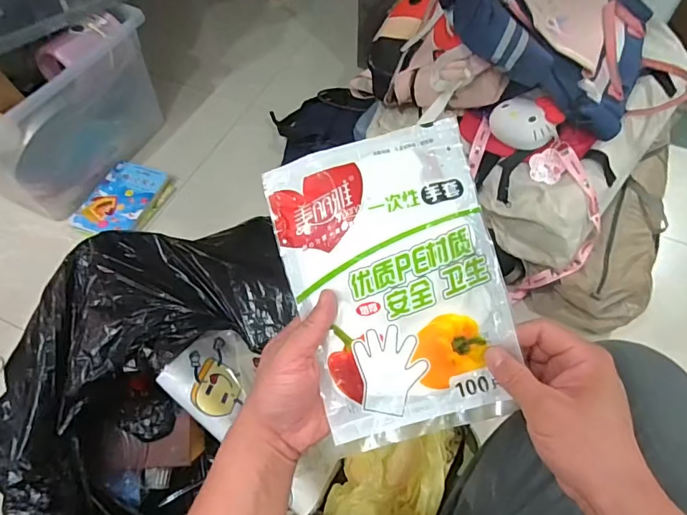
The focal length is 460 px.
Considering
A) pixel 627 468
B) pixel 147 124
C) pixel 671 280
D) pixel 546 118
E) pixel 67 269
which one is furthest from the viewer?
pixel 147 124

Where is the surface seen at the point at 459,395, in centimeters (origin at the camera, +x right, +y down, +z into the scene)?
(8.8, 10.5, 34.7)

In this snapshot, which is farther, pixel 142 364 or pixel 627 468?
pixel 142 364

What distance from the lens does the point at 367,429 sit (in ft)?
1.151

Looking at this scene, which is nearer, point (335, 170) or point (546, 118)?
point (335, 170)

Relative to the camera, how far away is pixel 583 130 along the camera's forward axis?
0.867 meters

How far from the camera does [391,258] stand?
0.339m

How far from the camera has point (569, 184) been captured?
84.1 centimetres

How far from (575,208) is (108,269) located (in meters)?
0.799

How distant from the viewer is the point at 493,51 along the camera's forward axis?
2.528ft

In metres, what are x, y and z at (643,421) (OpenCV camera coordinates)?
(0.288, 0.158, 0.437)

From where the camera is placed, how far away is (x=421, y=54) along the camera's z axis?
0.989 m

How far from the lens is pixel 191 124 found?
1297 mm

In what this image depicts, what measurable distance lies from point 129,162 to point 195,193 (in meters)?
0.203

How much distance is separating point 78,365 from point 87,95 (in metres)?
0.686

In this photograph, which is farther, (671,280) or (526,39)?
(671,280)

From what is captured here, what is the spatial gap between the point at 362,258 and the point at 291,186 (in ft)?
0.256

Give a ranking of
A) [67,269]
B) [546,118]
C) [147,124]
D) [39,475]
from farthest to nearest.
[147,124], [546,118], [67,269], [39,475]

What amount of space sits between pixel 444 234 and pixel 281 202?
12.6cm

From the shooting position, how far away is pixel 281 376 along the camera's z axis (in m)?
0.319

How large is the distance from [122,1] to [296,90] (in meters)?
0.497

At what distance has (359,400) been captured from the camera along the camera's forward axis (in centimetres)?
35.1

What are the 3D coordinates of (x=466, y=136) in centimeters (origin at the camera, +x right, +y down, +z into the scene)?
(24.9, -24.4, 92.4)
